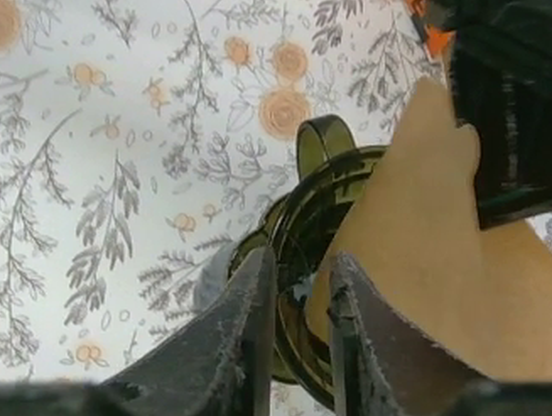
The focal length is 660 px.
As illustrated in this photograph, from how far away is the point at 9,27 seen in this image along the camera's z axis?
1.395 ft

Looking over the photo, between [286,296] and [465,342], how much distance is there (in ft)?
0.215

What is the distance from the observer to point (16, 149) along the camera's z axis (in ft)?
1.362

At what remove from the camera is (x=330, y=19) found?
49.7 cm

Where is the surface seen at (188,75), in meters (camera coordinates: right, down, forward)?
(-0.060, -0.091, 0.456)

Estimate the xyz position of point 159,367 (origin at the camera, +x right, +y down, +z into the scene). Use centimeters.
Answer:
(-1.5, 2.0, 8.6)

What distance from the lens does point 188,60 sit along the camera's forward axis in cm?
45.8

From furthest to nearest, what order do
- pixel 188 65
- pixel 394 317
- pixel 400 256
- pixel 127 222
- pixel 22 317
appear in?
1. pixel 188 65
2. pixel 127 222
3. pixel 22 317
4. pixel 400 256
5. pixel 394 317

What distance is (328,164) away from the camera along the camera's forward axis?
0.821ft

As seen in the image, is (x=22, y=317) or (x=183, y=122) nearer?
(x=22, y=317)

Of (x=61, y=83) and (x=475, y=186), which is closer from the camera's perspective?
(x=475, y=186)

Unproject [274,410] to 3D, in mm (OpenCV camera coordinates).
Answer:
(-1, 132, 437)

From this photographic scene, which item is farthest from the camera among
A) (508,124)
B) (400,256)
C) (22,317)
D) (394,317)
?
(22,317)

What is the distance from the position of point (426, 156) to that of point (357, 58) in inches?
11.66

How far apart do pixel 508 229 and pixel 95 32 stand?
0.316 m

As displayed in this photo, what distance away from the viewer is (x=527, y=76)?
0.167 metres

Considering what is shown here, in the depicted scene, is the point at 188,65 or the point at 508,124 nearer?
the point at 508,124

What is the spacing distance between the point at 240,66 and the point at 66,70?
0.383 ft

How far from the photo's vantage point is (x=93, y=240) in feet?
1.379

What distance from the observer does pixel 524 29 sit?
0.497ft

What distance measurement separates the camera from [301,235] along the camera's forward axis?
242 millimetres

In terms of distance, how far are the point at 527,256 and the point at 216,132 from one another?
268 millimetres
